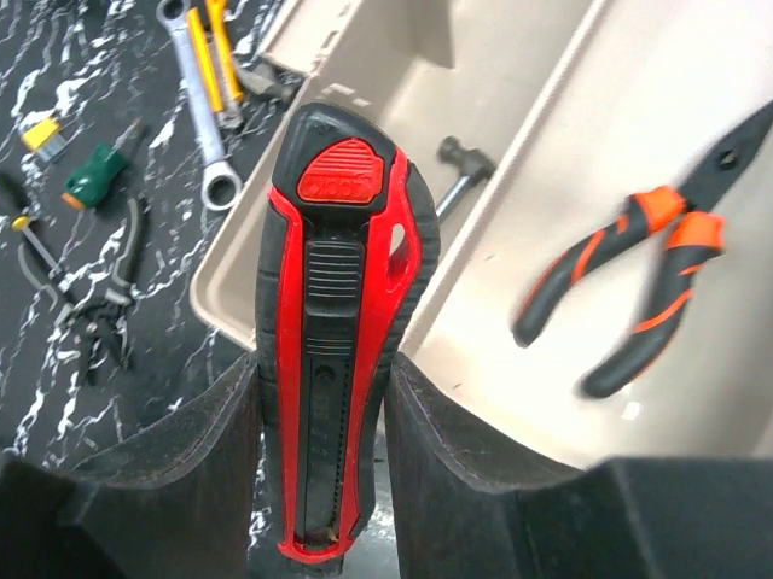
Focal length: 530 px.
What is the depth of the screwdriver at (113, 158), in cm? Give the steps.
True size: about 9.3 cm
Edges: (70, 203), (140, 132)
Apparent size = sqrt((140 - 70)^2 + (203 - 132)^2) = 100 px
Depth = focal length * true size / apparent size = 530 * 9.3 / 100 = 49.3 cm
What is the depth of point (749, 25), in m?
0.252
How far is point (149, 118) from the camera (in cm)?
48.5
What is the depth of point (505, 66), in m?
0.410
